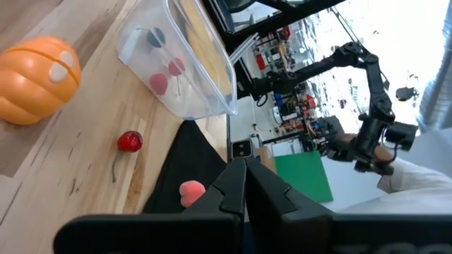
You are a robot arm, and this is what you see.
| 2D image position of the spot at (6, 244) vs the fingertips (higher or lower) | lower |
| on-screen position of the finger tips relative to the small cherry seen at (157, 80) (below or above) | below |
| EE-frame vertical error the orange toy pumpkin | 0.04m up |
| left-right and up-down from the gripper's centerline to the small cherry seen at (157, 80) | 0.10m left, then 0.02m up |
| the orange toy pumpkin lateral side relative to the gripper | left |
